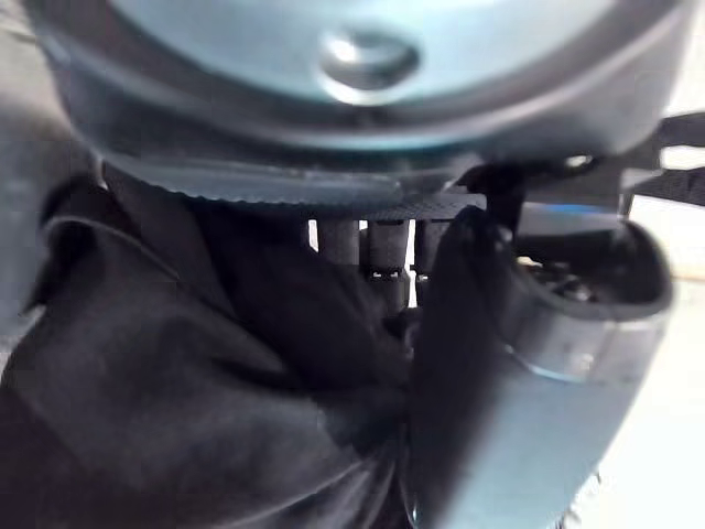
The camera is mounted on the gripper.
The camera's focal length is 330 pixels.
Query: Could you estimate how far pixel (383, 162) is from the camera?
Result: That's 0.053 m.
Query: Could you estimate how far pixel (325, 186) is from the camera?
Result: That's 0.060 m.
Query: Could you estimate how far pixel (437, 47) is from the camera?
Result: That's 0.040 m.
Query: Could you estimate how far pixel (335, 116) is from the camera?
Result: That's 0.046 m.
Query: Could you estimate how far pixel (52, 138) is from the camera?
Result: That's 0.108 m.
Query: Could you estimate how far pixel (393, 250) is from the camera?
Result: That's 0.124 m.
